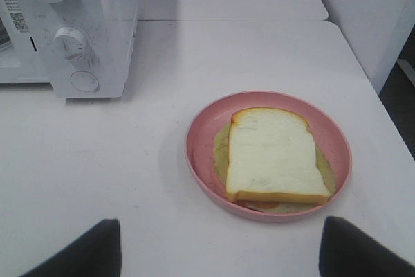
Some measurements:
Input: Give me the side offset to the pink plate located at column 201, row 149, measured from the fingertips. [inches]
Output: left 0.8 in
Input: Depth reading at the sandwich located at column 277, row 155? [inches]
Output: about 15.7 in
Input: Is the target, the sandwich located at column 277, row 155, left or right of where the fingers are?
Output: right
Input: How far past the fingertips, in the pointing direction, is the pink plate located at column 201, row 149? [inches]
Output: about 12.9 in
